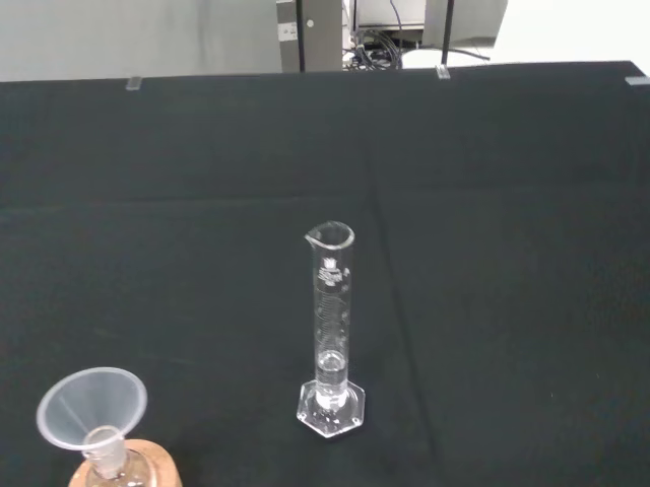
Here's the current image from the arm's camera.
[request] Point [602, 144] and point [354, 72]: how much farther off is the second one?
1. 168 mm 2. 112 mm
[reply] 1.
[request] Could you check which is nearer to the camera, point [459, 87] or point [19, 188]?
1. point [459, 87] 2. point [19, 188]
[reply] 2.
[request] Looking at this photo, what's the depth of point [555, 282]?
1. 653 mm 2. 1948 mm 3. 3362 mm 4. 1128 mm
[reply] 1.
[request] Range to point [625, 156]?
1. 830 mm 2. 518 mm
[reply] 1.
[request] depth of point [522, 31]
1. 581 mm 2. 1135 mm
[reply] 2.
[request] Length of the straight line joining point [459, 87] and point [602, 144]?
1. 63 mm 2. 98 mm 3. 153 mm 4. 238 mm
[reply] 4.
